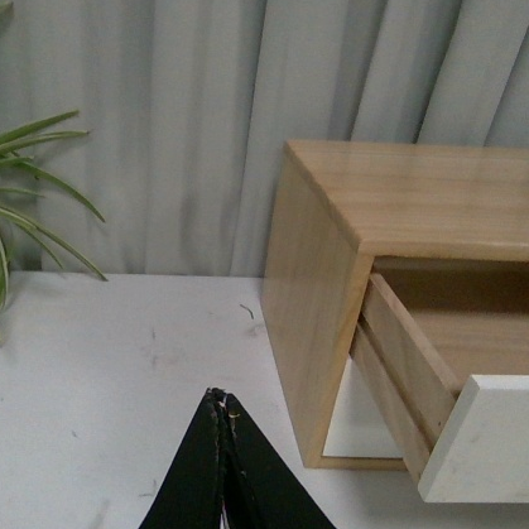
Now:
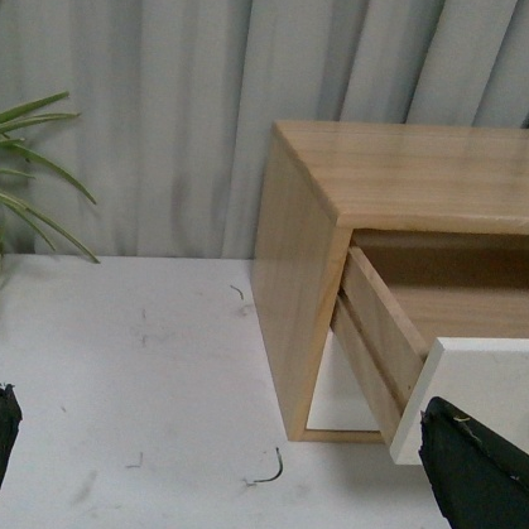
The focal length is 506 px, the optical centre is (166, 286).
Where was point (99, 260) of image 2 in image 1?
[107, 278]
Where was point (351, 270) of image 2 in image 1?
[372, 298]
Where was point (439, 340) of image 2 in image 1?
[474, 378]
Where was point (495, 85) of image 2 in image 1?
[508, 104]
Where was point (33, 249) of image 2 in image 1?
[40, 266]
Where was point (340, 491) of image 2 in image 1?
[358, 521]
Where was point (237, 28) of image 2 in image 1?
[249, 47]
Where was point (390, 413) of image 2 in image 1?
[418, 447]
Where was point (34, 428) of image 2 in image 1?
[46, 454]
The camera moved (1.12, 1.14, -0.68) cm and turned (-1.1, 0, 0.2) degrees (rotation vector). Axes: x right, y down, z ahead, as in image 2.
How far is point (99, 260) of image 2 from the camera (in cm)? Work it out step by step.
Match in image 1: (107, 278)
Lens distortion: small
With the camera's turn undone = (107, 278) rotated by (1.1, 0, -0.2) degrees = (107, 268)
Disparity in x = 107 - 99 = 8 px, too small to triangulate
Estimated depth ≈ 69.2 cm
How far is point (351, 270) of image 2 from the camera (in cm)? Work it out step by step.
Match in image 1: (372, 298)
Lens distortion: small
With the camera's turn undone = (372, 298) rotated by (1.1, 0, -0.2) degrees = (372, 288)
Disparity in x = 372 - 351 = 21 px
Pixels from centre = 372 - 166 = 206 px
Depth = (focal length × move right - pixels from centre × move ahead) / disparity = (506 × 1.12 - 206 × (-0.68)) / 21 = (566.72 - (-140.08)) / 21 = 706.8 / 21 = 33.7 cm
